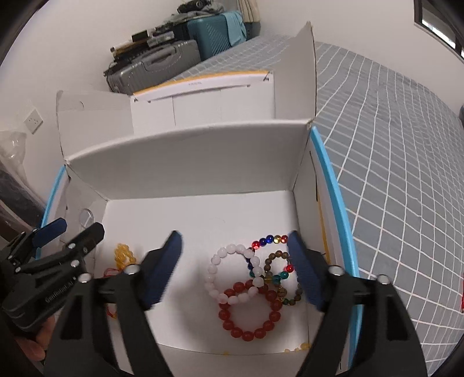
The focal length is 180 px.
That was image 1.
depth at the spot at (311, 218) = 7 inches.
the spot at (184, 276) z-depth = 8 inches.
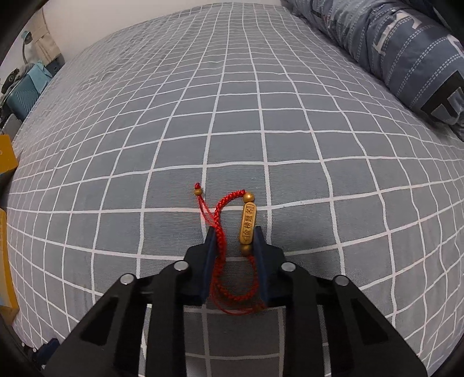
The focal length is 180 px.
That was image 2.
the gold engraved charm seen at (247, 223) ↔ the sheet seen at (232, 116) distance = 4 inches.
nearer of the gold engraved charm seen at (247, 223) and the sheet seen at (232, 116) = The gold engraved charm.
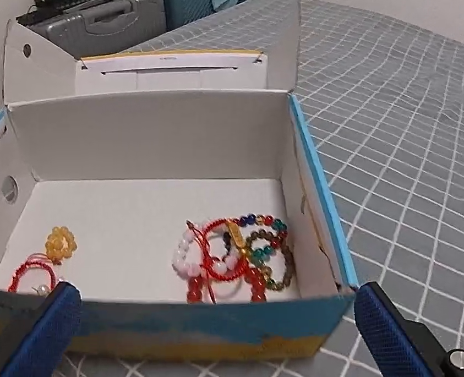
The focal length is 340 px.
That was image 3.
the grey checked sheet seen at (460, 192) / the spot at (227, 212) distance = 14 inches.
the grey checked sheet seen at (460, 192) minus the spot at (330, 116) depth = -6 inches.
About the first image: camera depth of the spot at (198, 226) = 9 inches.
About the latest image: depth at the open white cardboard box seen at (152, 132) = 14 inches.
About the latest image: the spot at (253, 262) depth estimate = 12 inches.
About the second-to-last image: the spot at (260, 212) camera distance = 5 inches.
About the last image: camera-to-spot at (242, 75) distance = 22 inches.
